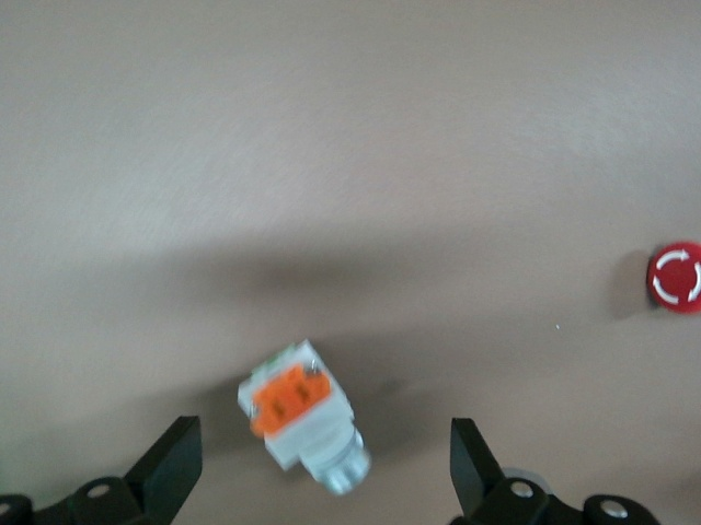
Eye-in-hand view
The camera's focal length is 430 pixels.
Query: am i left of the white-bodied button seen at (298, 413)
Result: nope
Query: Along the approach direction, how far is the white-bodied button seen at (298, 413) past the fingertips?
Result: 0.019 m ahead.
